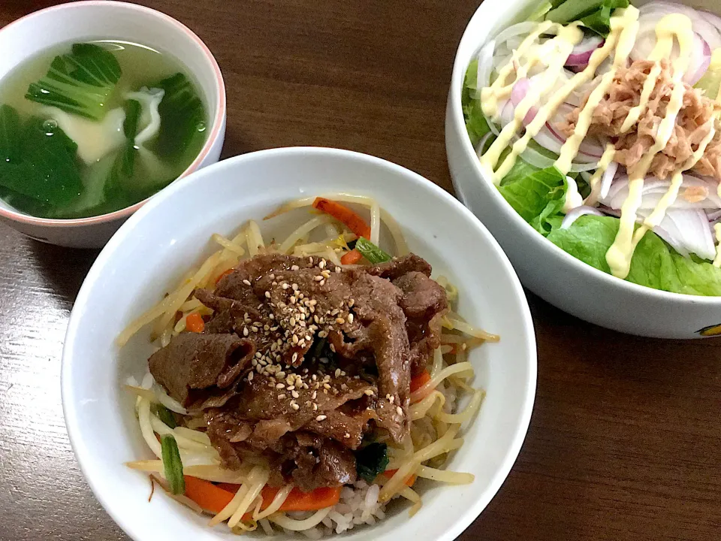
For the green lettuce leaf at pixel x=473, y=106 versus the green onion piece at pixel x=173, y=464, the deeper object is the green lettuce leaf.
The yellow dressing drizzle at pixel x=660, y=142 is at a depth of 0.356 m.
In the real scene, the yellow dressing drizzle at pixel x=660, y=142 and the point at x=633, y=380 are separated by 0.102 m, point to point.
